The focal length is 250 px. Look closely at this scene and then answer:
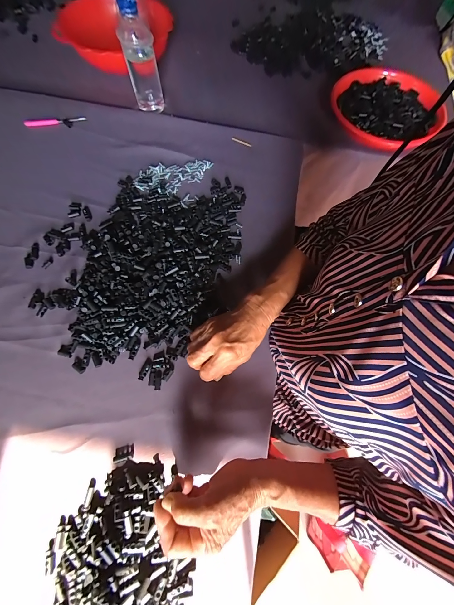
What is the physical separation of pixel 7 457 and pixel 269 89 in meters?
0.893

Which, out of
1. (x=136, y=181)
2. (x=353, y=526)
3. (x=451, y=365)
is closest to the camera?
(x=451, y=365)

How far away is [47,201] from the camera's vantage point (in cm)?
46.8

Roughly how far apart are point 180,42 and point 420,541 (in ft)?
3.422

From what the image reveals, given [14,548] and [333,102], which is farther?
[333,102]

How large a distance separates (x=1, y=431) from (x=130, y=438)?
0.170m

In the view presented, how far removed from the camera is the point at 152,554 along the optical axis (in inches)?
10.86

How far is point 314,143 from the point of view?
1.926 feet

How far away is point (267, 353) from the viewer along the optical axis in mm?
383

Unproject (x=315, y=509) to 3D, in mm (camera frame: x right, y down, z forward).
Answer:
(96, 224, 253)

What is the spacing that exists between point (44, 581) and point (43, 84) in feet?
2.964

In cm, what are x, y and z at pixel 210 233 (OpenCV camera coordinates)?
(-2.8, -12.1, 45.5)

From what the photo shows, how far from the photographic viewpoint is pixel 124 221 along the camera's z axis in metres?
0.453

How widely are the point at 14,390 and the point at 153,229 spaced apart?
1.052 feet

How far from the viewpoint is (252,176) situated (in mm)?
519

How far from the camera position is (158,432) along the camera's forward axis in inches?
13.23

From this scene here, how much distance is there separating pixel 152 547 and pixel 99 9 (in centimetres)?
105.1

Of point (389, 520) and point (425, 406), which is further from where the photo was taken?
point (389, 520)

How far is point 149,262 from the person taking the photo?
417 mm

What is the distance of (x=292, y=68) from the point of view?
2.225 ft

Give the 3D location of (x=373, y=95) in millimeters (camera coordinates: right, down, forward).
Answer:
(353, -493, 613)

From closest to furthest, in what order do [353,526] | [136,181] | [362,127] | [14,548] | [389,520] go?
[389,520]
[353,526]
[14,548]
[136,181]
[362,127]

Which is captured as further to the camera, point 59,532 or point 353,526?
point 59,532
